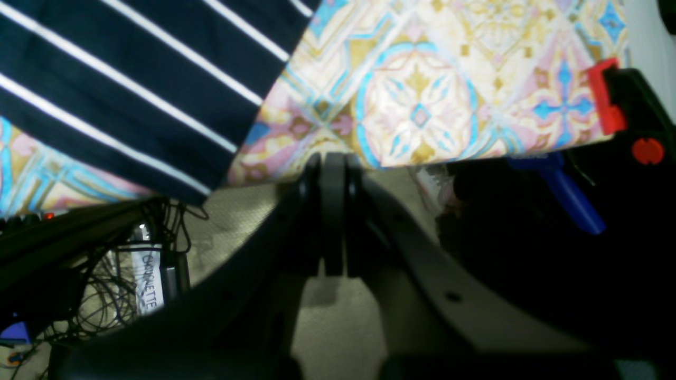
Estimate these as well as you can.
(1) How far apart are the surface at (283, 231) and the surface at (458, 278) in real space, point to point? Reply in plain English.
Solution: Around 4.5 cm, point to point.
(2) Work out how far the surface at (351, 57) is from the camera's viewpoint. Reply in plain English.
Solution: Estimated at 16.1 cm.
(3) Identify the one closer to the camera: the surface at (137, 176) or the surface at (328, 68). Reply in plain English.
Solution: It's the surface at (137, 176).
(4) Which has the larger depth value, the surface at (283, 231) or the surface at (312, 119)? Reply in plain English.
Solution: The surface at (312, 119) is further away.
